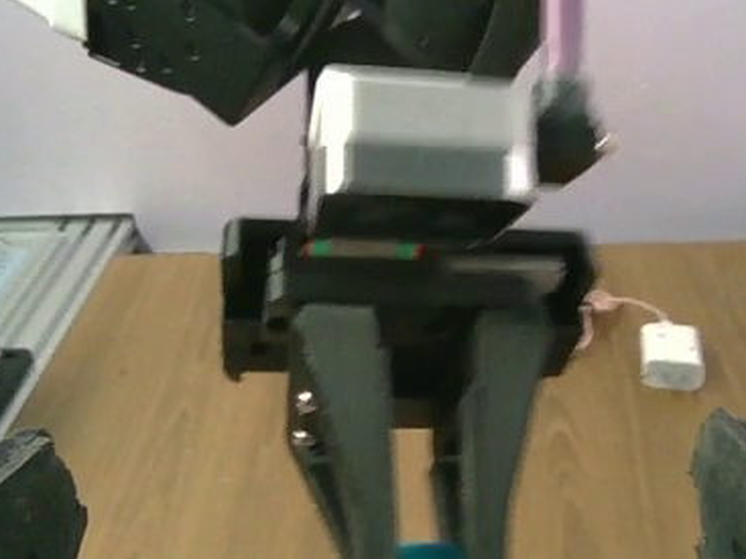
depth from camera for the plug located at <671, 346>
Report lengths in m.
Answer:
In camera coordinates, the plug located at <671, 346> has a depth of 0.59 m.
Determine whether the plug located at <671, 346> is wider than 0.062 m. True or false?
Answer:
false
